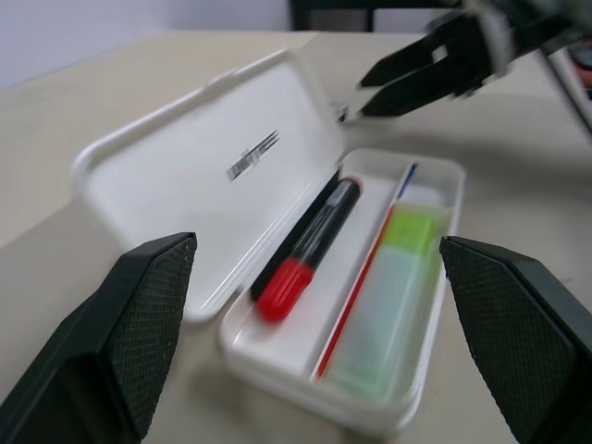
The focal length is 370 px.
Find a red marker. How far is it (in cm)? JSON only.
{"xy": [294, 273], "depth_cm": 20.0}
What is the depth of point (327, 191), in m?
0.263
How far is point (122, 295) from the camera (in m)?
0.065
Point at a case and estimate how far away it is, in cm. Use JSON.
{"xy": [228, 164], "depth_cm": 20.4}
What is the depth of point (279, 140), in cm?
24.3
